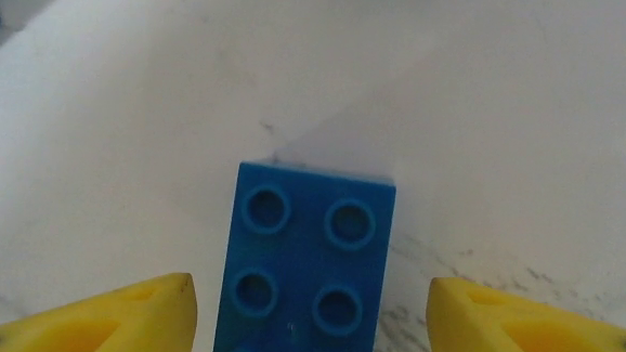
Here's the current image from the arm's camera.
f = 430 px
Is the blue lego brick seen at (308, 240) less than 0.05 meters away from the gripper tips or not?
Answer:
Yep
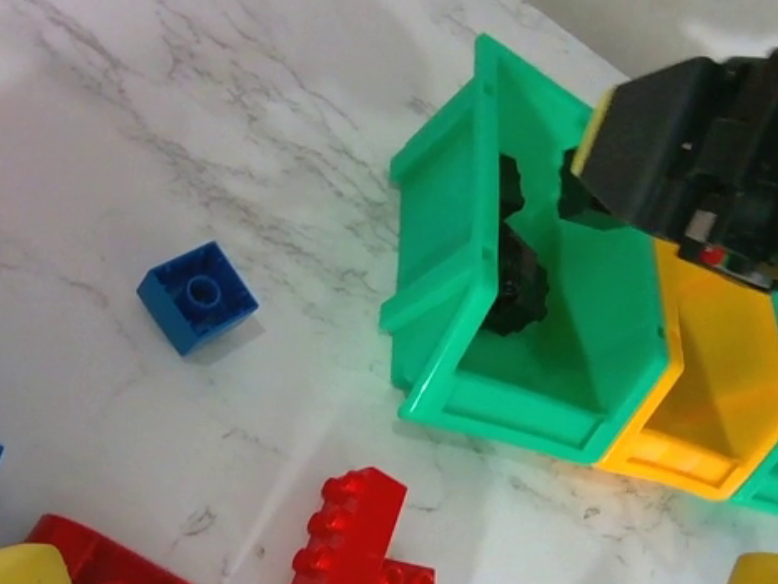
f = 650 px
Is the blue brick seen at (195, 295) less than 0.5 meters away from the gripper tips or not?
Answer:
Yep
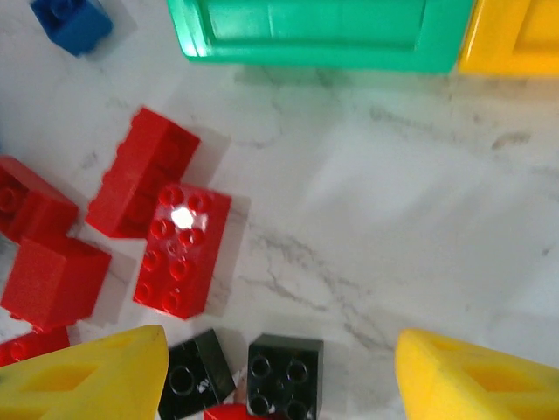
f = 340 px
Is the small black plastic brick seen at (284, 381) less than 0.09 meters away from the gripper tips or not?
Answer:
Yep
